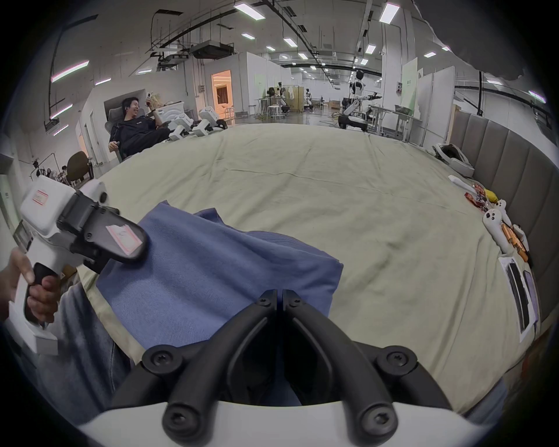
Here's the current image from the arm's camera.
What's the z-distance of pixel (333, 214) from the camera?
227 millimetres
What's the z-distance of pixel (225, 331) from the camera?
62 millimetres
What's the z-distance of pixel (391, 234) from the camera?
196 millimetres
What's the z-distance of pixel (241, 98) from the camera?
5446 millimetres
